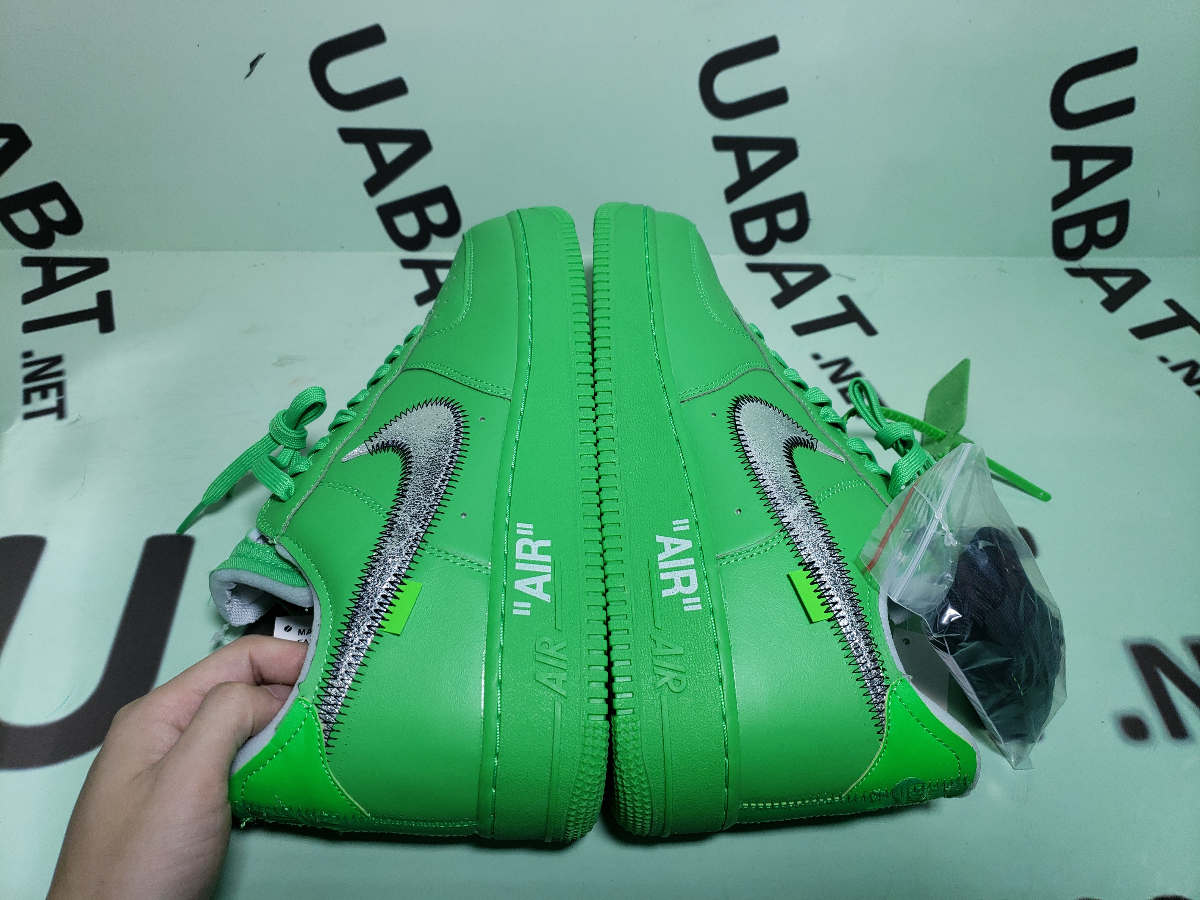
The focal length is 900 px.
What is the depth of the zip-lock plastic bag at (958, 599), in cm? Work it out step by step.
Opposite edges: (907, 487), (1064, 698)
Actual size across the view: about 10.6 cm
Apparent size = sqrt((1064 - 907)^2 + (698 - 487)^2) = 263 px
Distance = focal length * actual size / apparent size = 900 * 10.6 / 263 = 36.3 cm
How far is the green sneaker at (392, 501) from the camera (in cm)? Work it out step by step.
Opposite edges: (518, 210), (546, 843)
Actual size across the view: about 27.1 cm
Apparent size = sqrt((546 - 518)^2 + (843 - 210)^2) = 634 px
Distance = focal length * actual size / apparent size = 900 * 27.1 / 634 = 38.5 cm
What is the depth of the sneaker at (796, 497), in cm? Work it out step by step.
Opposite edges: (674, 213), (703, 830)
Actual size across the view: about 26.8 cm
Apparent size = sqrt((703 - 674)^2 + (830 - 213)^2) = 618 px
Distance = focal length * actual size / apparent size = 900 * 26.8 / 618 = 39.0 cm
